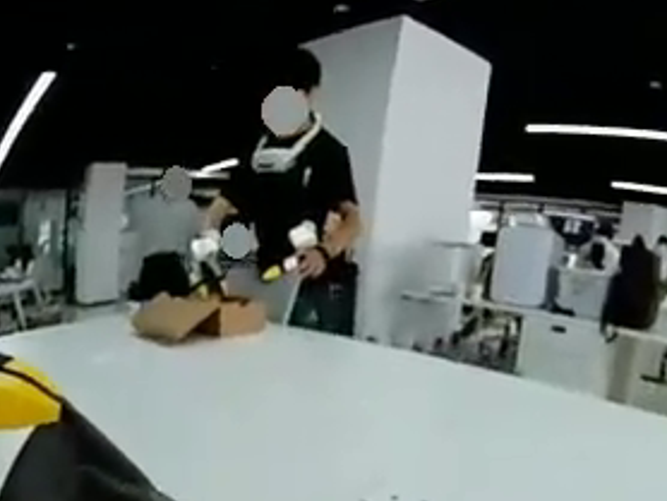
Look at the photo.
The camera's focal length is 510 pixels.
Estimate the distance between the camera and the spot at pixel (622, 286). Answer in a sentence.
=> From the viewpoint of this photo, the spot at pixel (622, 286) is 1.97m away.
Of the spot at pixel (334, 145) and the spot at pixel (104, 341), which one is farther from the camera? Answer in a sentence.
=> Out of the spot at pixel (104, 341) and the spot at pixel (334, 145), the one further from the camera is the spot at pixel (334, 145).
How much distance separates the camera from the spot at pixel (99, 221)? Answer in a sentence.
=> In camera coordinates, the spot at pixel (99, 221) has a depth of 5.70m.
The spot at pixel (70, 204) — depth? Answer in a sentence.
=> From the lens, the spot at pixel (70, 204) is about 5.62m away.
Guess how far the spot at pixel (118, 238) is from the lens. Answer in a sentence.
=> The image puts the spot at pixel (118, 238) at a depth of 5.86m.
